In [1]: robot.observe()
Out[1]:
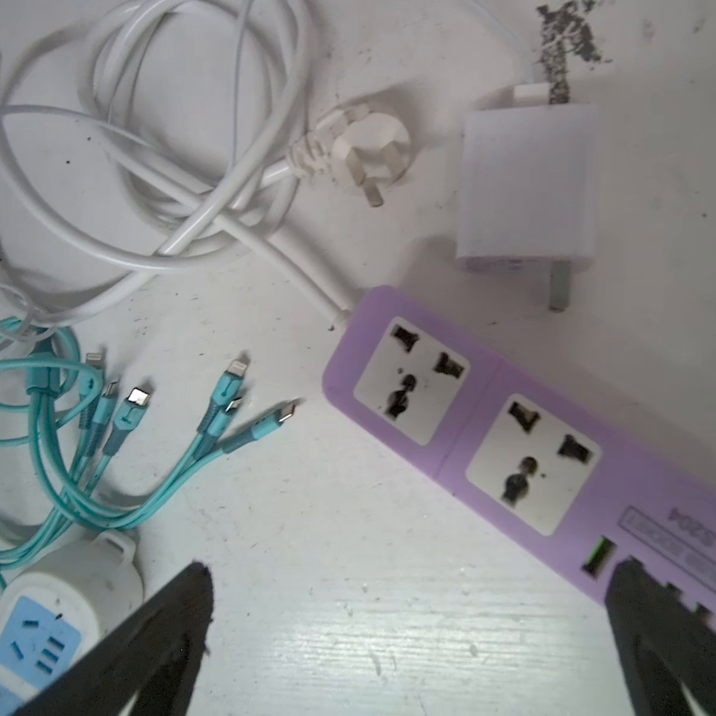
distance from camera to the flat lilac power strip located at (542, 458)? 13.5 centimeters
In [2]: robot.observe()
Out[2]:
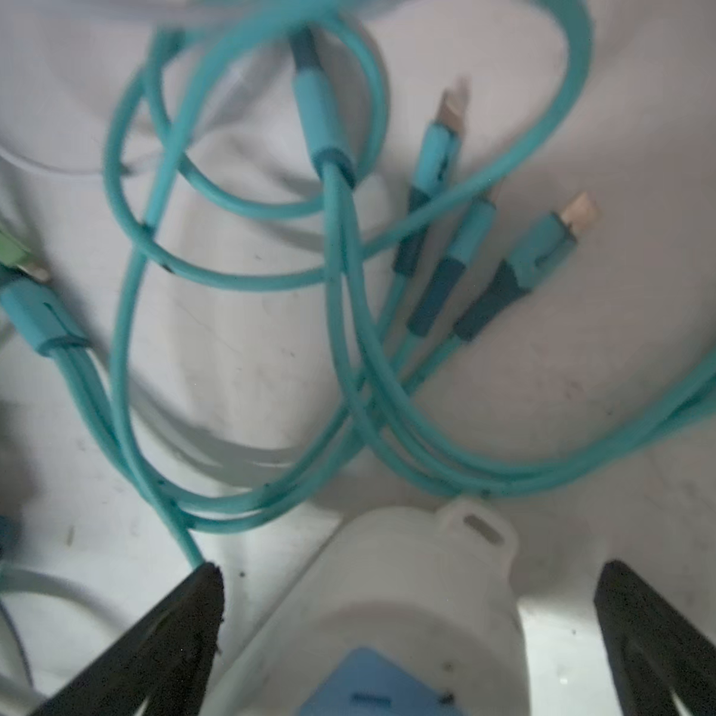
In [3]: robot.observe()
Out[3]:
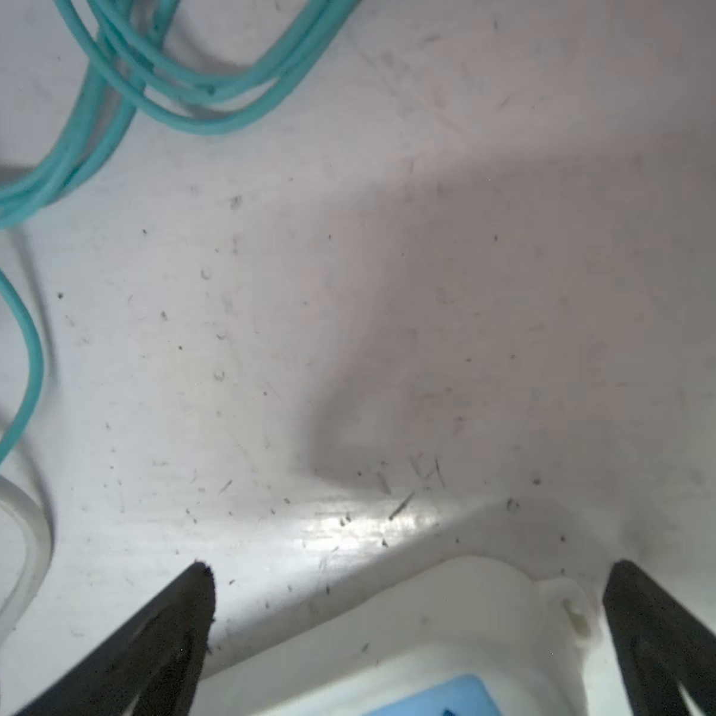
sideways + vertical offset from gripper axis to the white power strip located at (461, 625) right 1.2 centimeters and down 0.6 centimeters
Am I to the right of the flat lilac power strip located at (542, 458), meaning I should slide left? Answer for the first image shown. no
